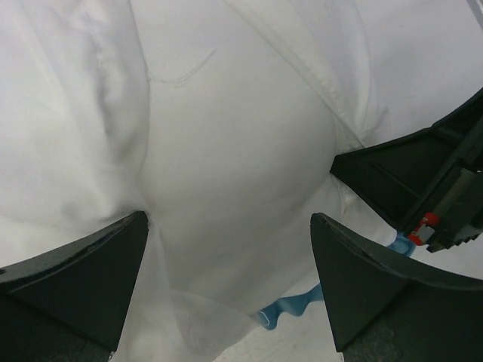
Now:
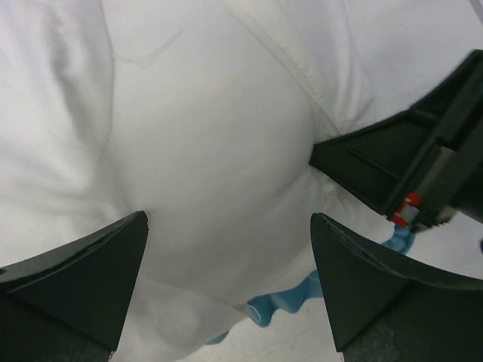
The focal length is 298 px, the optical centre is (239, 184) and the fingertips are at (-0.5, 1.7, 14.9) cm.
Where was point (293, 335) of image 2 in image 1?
[296, 335]
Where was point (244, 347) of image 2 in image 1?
[247, 347]
